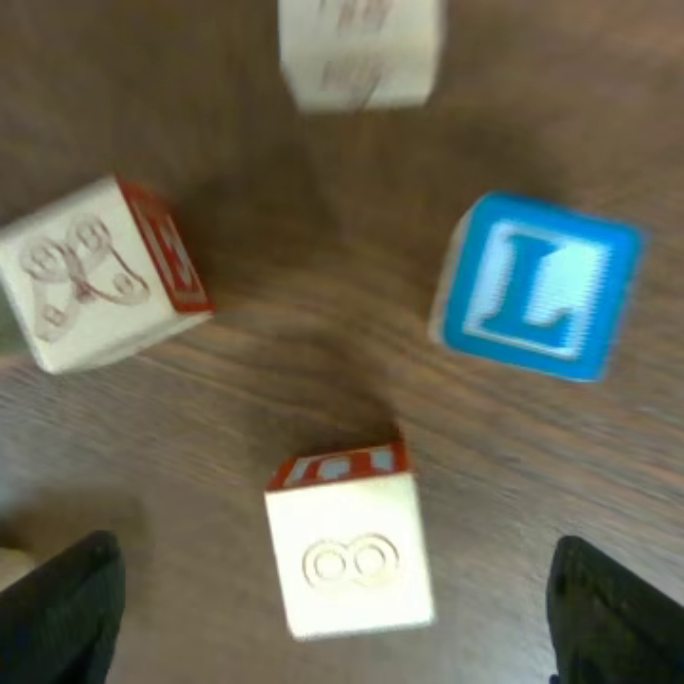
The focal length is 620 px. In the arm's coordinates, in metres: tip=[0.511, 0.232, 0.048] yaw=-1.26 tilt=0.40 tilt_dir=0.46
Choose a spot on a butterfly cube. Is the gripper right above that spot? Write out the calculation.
Butterfly cube: pixel (344, 519)
Where the gripper would land: (341, 512)
Offset right in the image ≈ 0.001 m
Offset up in the image ≈ -0.001 m
Image right, in the arm's axes = (cos(yaw), sin(yaw)) = (cos(-1.26), sin(-1.26)) = (0.306, -0.952)
Image up, in the arm's axes = (-sin(yaw), cos(yaw)) = (0.952, 0.306)
Move = offset right × image right + offset up × image up = 0.001 × (0.306, -0.952) + (-0.001) × (0.952, 0.306) = (-0.001, -0.001) m
Target = tip + move = (0.511, 0.232) + (-0.001, -0.001) = (0.510, 0.231) m
Length of the move = √((-0.001)² + (-0.001)²) = 0.001 m
Lined up (within 0.02 m)? 0.001 < 0.02, so yes
